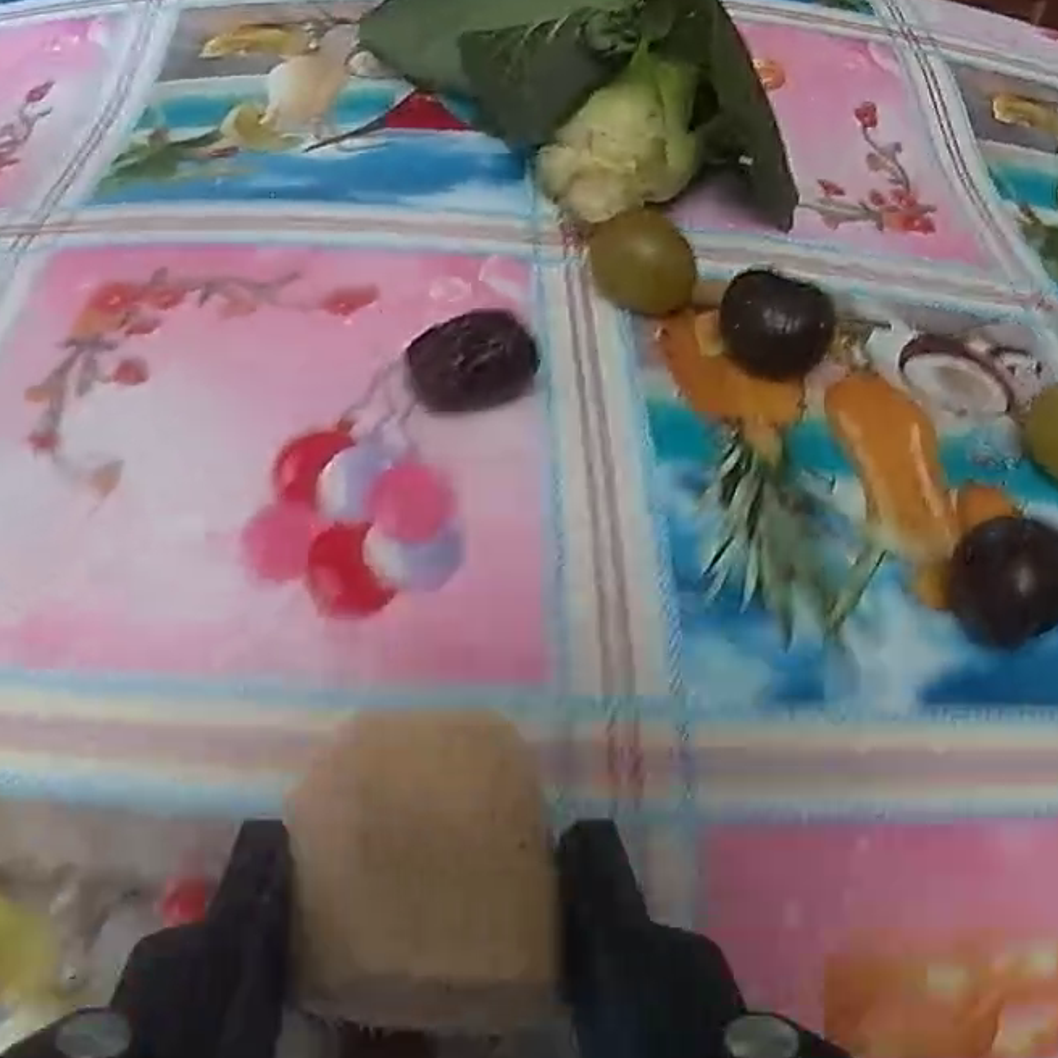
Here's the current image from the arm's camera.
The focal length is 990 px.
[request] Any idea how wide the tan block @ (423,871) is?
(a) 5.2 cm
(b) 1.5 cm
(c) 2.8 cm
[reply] (c)
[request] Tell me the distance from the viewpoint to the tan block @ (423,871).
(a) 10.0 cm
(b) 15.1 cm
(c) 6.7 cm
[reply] (a)
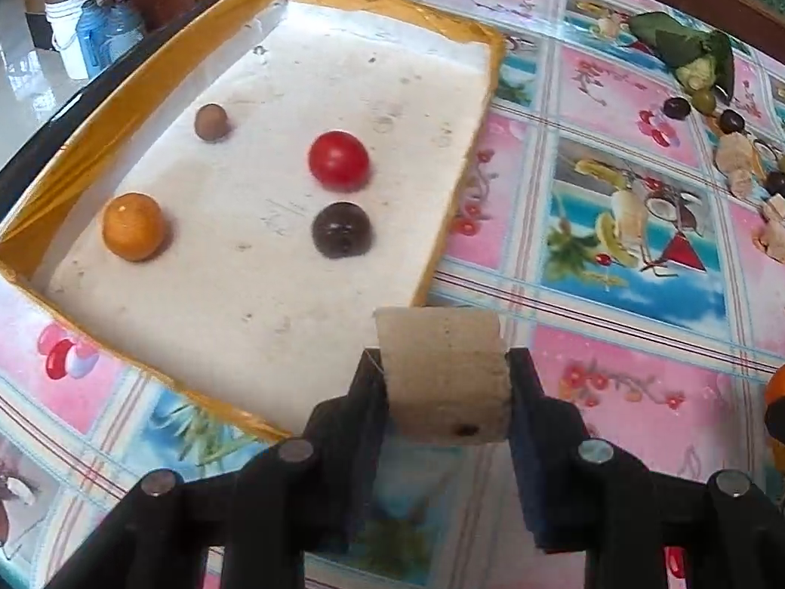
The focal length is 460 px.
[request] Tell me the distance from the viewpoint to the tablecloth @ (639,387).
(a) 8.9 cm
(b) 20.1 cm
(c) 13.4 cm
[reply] (b)
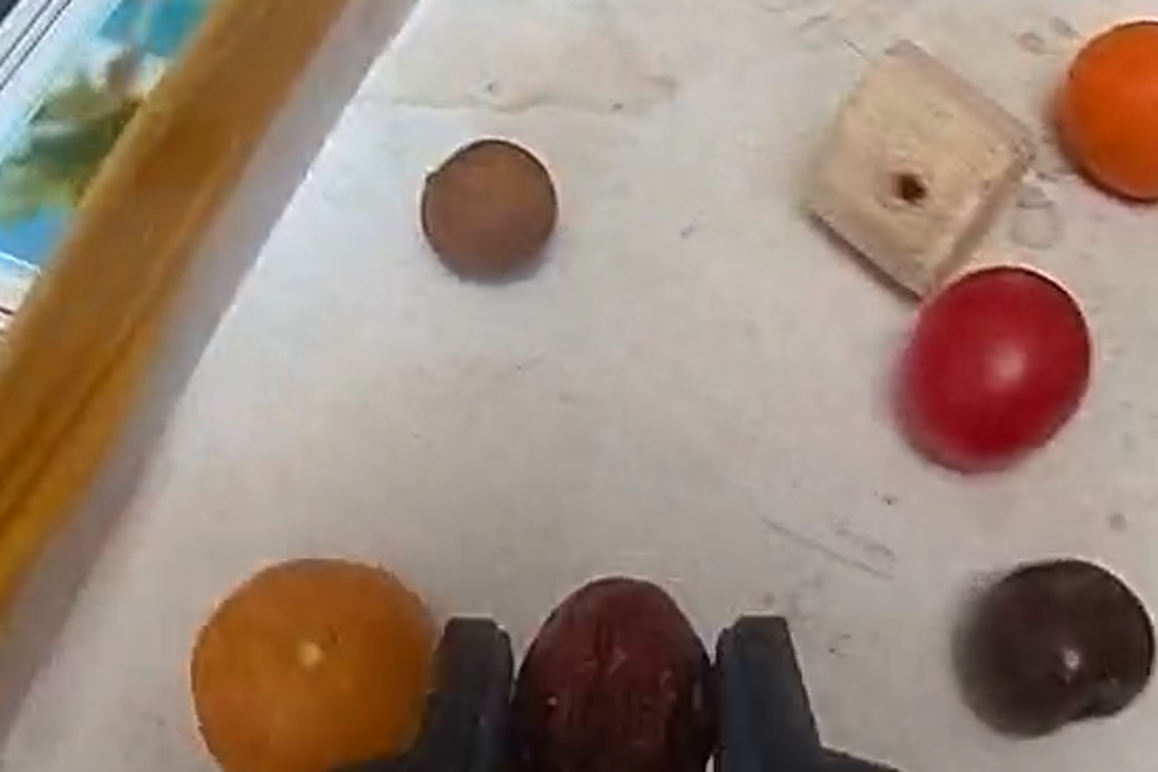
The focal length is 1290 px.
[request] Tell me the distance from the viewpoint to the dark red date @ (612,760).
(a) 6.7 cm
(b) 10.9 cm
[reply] (b)
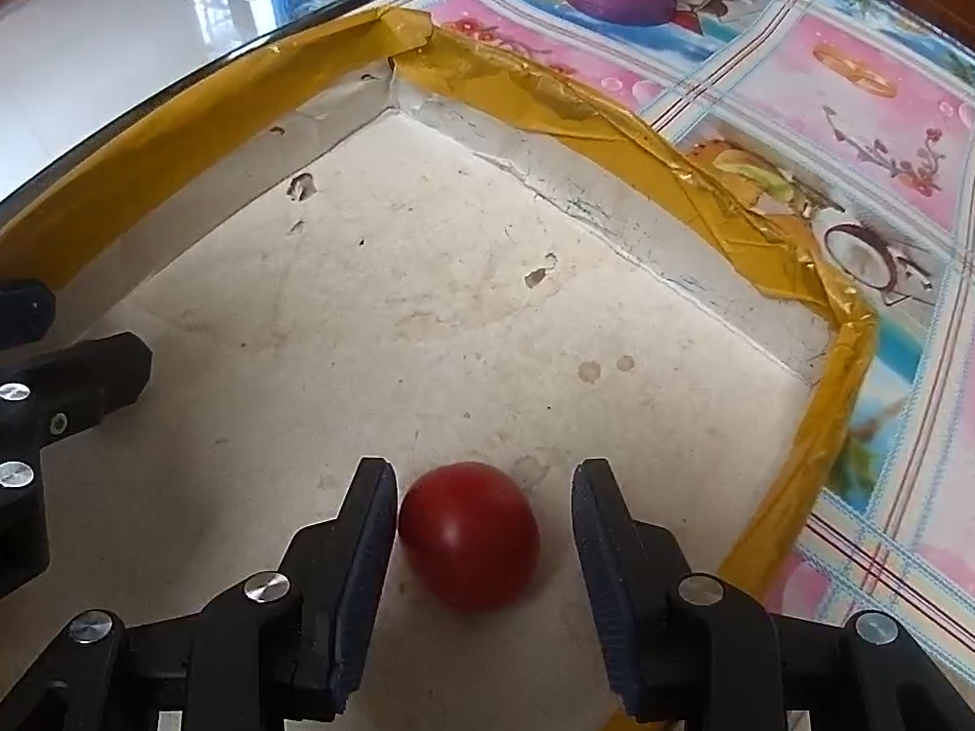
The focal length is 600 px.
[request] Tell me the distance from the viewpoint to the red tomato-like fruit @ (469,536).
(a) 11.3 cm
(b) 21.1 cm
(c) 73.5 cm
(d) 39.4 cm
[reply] (a)
